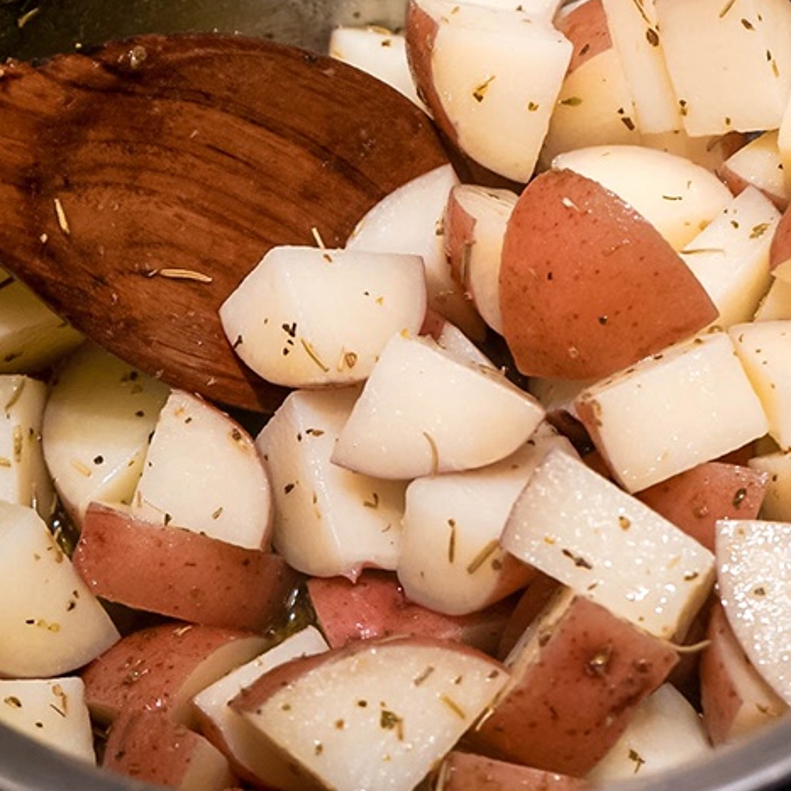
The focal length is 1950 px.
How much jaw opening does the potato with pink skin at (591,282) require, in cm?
Roughly 3.2 centimeters.
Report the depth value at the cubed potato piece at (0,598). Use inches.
The camera is 12.0 inches from the cubed potato piece at (0,598).
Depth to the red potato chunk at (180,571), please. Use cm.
It's about 31.2 centimeters away.
